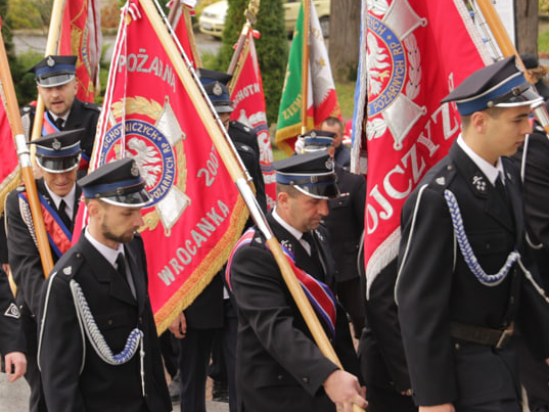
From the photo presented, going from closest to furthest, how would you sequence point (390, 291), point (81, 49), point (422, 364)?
1. point (422, 364)
2. point (390, 291)
3. point (81, 49)

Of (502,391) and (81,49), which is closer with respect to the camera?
(502,391)

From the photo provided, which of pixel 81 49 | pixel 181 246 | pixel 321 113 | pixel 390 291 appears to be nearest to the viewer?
pixel 390 291

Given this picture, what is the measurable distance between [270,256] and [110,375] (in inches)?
36.5

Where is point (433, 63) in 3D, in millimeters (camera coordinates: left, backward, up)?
(-795, -10779, 708)

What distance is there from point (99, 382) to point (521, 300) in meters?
1.89

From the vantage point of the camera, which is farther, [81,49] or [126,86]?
[81,49]

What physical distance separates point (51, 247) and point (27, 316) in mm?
494

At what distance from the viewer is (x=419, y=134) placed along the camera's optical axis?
1069 cm

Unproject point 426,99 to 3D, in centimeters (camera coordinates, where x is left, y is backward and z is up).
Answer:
(-76, -1077, 53)

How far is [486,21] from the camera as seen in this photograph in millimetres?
10487

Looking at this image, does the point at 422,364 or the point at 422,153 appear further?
the point at 422,153

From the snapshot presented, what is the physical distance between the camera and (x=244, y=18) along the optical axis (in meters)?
36.0

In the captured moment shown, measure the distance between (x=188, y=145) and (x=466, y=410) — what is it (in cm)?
430

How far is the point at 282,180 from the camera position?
9960 millimetres

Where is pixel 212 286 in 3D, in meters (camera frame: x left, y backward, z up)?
(0.39, -13.56, -0.51)

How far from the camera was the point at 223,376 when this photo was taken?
53.0 feet

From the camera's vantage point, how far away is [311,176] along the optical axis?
32.0 ft

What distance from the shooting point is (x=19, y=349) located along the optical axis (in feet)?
38.3

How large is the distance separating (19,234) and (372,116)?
3028mm

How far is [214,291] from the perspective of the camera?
13541 mm

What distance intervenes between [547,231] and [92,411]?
241 centimetres

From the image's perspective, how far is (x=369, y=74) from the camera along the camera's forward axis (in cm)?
1072
